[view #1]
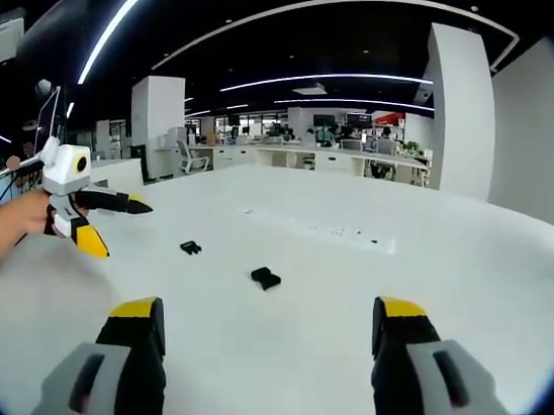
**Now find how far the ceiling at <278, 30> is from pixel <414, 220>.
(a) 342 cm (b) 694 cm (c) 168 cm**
a

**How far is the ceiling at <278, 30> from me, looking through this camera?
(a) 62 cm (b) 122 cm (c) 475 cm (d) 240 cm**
d

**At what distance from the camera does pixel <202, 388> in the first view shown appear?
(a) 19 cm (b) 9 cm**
b

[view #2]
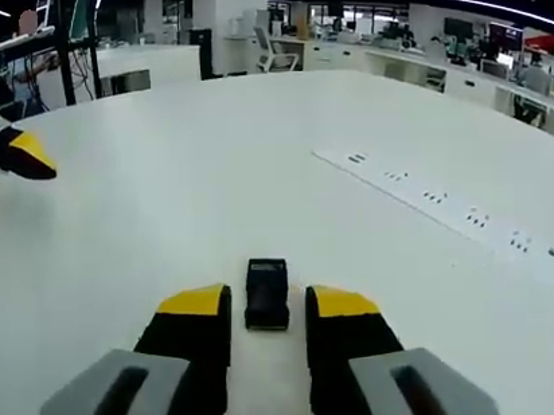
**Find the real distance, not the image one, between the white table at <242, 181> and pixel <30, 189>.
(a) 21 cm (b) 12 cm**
a

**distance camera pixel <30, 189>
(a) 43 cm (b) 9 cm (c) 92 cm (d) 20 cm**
d

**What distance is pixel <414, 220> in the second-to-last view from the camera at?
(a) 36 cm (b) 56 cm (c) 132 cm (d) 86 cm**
a

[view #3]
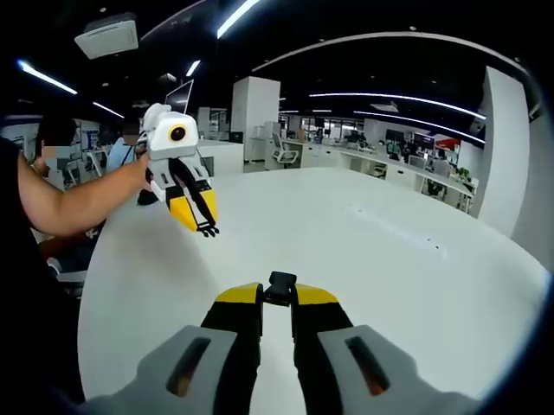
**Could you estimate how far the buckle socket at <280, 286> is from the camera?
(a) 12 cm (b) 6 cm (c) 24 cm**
a

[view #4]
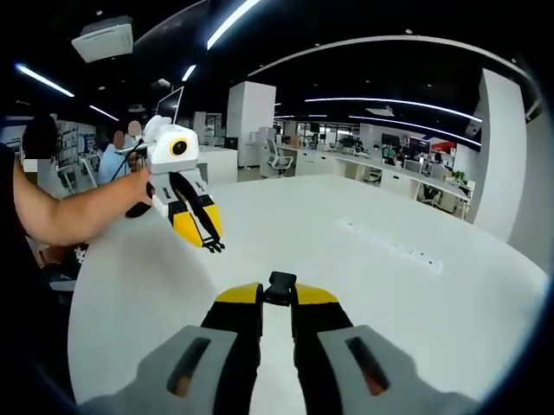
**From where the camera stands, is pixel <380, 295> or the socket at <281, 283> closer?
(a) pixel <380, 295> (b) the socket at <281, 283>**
b

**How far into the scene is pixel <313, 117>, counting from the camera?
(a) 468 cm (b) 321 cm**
a

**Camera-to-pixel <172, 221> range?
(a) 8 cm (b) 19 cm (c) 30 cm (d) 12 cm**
b

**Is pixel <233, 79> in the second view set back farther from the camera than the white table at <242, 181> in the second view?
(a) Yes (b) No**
a

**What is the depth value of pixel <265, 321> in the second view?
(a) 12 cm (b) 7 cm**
a

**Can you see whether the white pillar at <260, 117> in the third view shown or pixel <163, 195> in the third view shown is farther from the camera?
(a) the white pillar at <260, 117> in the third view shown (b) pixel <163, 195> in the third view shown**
a

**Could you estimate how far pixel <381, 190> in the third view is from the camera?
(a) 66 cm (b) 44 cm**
a

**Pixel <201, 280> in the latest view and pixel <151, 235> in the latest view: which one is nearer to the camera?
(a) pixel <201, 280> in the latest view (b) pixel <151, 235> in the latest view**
a

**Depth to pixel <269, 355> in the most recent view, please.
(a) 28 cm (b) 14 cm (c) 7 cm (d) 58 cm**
b

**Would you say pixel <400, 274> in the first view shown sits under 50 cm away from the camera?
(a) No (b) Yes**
b

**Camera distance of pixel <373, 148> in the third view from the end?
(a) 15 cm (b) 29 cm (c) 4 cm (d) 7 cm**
b

